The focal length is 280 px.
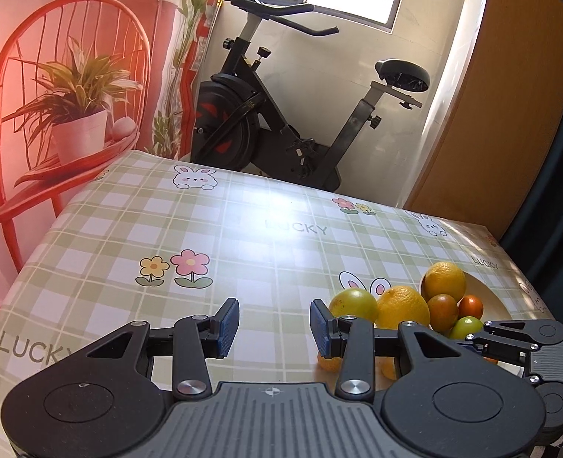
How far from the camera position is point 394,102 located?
121.4cm

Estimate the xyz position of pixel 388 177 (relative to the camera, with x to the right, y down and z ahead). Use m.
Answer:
(0.573, -0.280, 1.398)

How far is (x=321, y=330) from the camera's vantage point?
0.365ft

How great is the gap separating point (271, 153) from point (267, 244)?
0.903 metres

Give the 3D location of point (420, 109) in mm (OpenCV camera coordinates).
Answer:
(674, -582, 1138)

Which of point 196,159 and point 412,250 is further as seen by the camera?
point 196,159

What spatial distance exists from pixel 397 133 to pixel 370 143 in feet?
0.501

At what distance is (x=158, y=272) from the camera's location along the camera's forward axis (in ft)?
0.838

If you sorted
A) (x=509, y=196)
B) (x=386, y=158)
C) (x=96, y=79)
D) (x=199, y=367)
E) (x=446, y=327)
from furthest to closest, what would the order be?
(x=386, y=158), (x=509, y=196), (x=96, y=79), (x=446, y=327), (x=199, y=367)

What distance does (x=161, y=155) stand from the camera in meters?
0.841

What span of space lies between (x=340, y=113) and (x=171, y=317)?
50.46 inches

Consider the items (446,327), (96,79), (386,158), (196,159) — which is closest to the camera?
(446,327)

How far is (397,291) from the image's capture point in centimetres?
24.6

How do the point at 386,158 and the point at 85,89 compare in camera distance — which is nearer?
the point at 85,89

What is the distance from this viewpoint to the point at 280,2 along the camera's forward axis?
1.095 meters

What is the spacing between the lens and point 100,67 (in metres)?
0.387

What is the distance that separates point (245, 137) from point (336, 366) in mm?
1083

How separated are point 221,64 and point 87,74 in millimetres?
1043

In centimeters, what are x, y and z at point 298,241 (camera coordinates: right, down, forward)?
(2.1, 1.6, 35.6)

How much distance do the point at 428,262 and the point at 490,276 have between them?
17.5 cm

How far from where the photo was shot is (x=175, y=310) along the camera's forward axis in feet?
0.746

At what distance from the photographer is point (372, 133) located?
51.81 inches

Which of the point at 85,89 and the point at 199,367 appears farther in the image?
the point at 85,89
